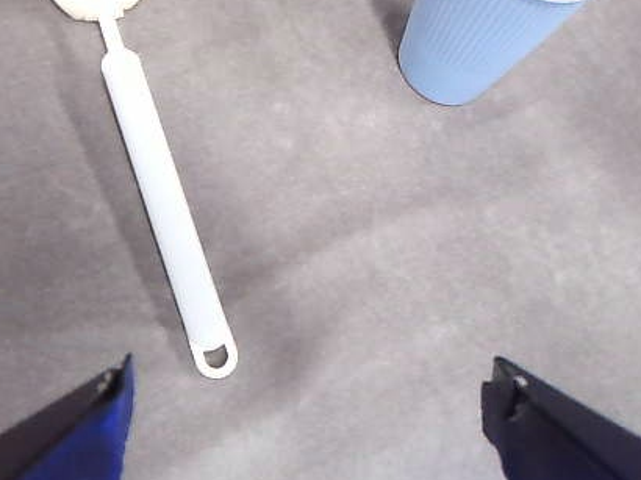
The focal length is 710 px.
<question>Between the spot at pixel <572, 139> and the spot at pixel <124, 114>, which is at greater depth?</question>
<answer>the spot at pixel <572, 139></answer>
<question>Who's closer to the camera, the spot at pixel <47, 463> or the spot at pixel <501, 313>?</question>
<answer>the spot at pixel <47, 463></answer>
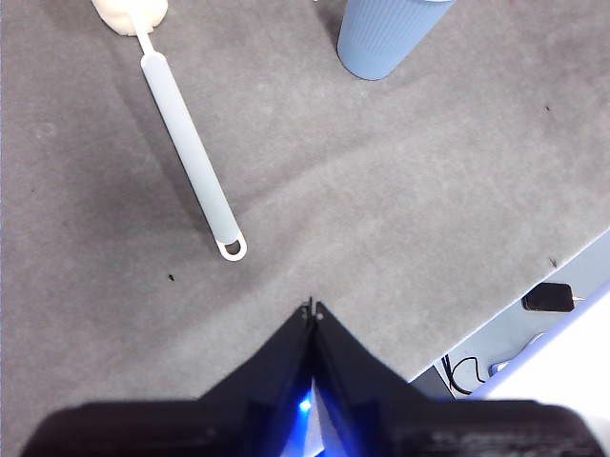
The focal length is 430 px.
<question>Between the spot at pixel <10, 433> and the spot at pixel <490, 80>, which is at greater depth?</question>
<answer>the spot at pixel <490, 80></answer>
<question>Who's closer to the camera, the spot at pixel <524, 242> or the spot at pixel <125, 127>?</question>
<answer>the spot at pixel <125, 127></answer>
